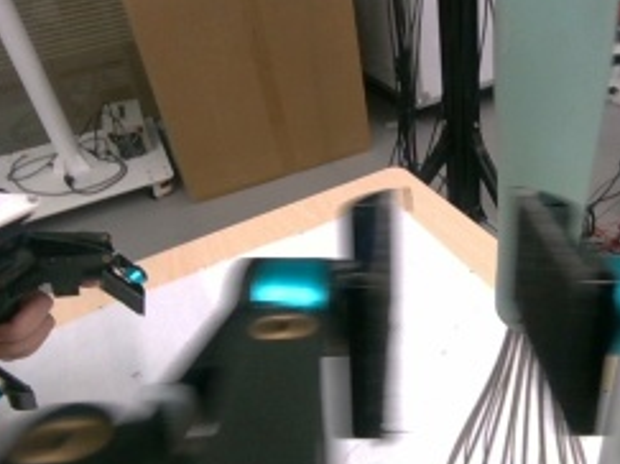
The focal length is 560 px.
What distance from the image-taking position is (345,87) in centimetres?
209.5

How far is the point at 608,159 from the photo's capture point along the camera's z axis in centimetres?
192.1

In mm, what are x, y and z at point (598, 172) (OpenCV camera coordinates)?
(1041, -216, 1867)

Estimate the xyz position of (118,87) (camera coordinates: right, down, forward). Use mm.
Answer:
(-815, -629, 2548)

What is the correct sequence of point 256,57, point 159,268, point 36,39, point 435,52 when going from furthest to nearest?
point 36,39 → point 435,52 → point 256,57 → point 159,268

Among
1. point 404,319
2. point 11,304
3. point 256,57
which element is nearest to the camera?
point 11,304

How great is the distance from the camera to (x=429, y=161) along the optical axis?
1591 mm

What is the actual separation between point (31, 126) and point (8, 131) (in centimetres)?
8.8

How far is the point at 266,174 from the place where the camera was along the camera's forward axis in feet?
7.154

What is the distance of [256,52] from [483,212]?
94.5cm

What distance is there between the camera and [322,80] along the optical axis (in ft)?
6.729

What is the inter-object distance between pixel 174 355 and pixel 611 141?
199.0cm

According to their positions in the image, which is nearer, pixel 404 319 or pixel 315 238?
pixel 404 319

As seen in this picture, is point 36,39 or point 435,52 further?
point 36,39

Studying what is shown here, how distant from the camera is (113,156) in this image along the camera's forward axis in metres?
2.334

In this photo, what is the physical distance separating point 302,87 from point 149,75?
51.4cm

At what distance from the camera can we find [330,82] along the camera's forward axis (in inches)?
81.26

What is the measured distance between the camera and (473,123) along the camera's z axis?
59.73 inches

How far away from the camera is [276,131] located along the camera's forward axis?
2.106 meters

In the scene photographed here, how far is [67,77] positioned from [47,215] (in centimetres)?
68.5

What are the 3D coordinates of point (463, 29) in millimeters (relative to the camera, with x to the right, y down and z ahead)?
(392, -520, 1364)

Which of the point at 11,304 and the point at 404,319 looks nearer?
the point at 11,304

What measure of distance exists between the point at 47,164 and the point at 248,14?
3.708ft
